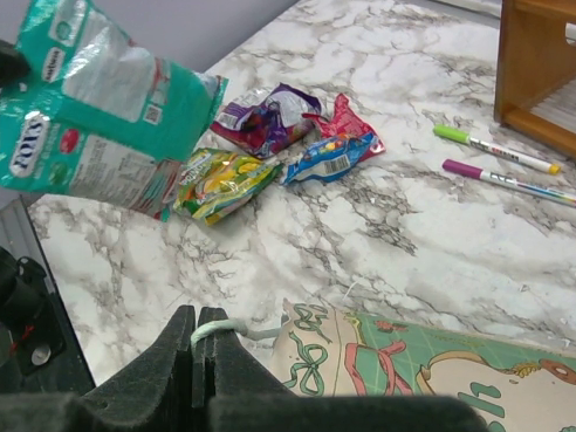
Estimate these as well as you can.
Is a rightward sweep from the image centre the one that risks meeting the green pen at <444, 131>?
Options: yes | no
yes
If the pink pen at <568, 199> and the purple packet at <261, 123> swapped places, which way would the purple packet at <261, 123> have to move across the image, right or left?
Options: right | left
right
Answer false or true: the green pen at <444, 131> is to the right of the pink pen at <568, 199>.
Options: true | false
false
